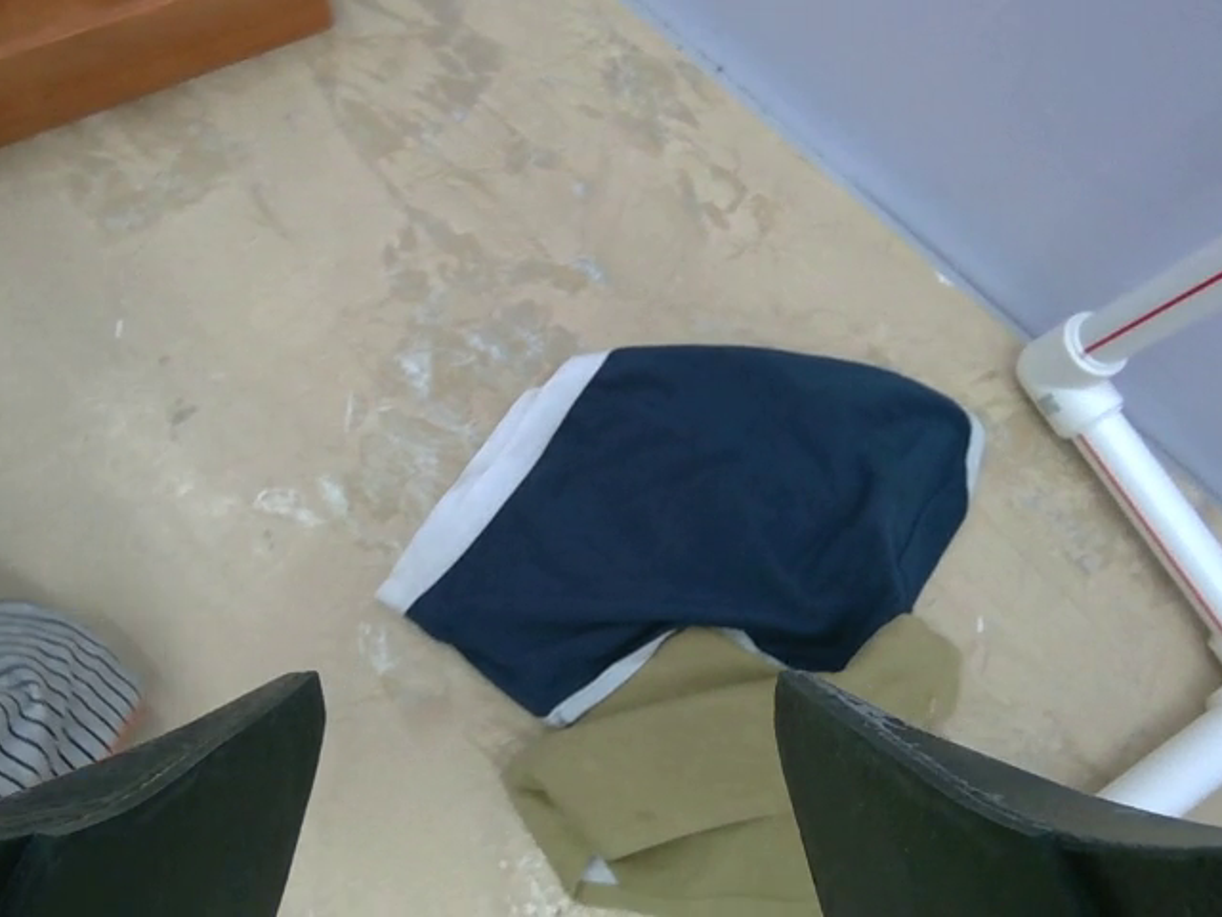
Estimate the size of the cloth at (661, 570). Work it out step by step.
Physical size ≈ 21.5 cm
Endpoints: (550, 721), (820, 358)
Size in the image = √((820 - 550)² + (721 - 358)²) = 452 px
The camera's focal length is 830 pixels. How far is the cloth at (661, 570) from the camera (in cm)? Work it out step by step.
Distance from the camera = focal length · physical size / size in the image = 830 · 21.5 / 452 = 39.5 cm
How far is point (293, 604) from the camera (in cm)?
36.2
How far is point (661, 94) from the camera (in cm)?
46.1
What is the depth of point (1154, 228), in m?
0.37
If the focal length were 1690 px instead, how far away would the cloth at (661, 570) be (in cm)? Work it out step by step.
Distance from the camera = focal length · physical size / size in the image = 1690 · 21.5 / 452 = 80.4 cm
